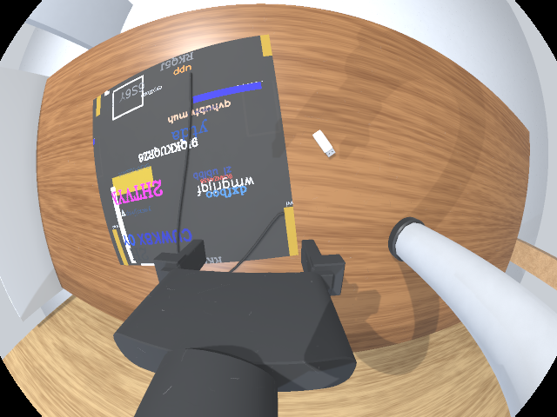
The camera is separated from the surface at (210, 185) by 31 cm.
The surface at (221, 43) is at a depth of 25 cm.
The estimated distance from the surface at (302, 207) to the plug at (324, 143) is 11 cm.
